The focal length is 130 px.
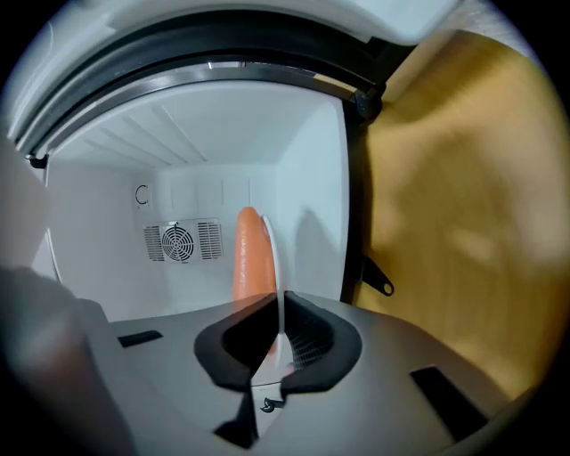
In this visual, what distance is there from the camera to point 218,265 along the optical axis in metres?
0.297

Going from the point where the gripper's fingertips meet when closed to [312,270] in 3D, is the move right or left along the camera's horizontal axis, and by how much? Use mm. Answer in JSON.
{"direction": "right", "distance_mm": 45}

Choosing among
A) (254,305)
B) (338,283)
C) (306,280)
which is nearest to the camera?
(254,305)

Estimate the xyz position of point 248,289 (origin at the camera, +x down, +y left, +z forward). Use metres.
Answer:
(0.055, 0.031, 0.109)

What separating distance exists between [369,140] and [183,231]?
0.373m

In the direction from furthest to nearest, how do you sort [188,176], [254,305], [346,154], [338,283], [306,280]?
[188,176] > [306,280] > [338,283] > [346,154] > [254,305]

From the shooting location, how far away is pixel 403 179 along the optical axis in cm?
9.8

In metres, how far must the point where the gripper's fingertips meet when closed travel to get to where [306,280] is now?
0.095

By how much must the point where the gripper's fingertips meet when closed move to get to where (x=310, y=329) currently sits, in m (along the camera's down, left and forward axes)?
(0.014, -0.024, -0.033)

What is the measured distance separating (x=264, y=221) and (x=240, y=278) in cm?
5.8

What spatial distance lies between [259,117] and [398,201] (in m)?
0.172

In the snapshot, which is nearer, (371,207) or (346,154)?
(346,154)

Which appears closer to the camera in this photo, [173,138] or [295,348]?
[295,348]

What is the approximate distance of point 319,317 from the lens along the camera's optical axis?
0.223 ft

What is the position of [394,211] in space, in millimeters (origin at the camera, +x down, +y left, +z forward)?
(-15, -110, 112)

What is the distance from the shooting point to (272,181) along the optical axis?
30.1 cm

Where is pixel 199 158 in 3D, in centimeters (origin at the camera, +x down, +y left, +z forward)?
(-13.3, 16.8, 22.3)

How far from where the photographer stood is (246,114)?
120 millimetres

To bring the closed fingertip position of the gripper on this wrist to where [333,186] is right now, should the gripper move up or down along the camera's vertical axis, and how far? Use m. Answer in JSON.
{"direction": "up", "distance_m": 0.092}

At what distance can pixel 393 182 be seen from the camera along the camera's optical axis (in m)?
0.109

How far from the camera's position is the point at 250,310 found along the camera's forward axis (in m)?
0.074

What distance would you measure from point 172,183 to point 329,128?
322 millimetres

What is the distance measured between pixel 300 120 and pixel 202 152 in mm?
175

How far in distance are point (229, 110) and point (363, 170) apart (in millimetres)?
166

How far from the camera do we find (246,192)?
0.292 metres

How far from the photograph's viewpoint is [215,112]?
107mm
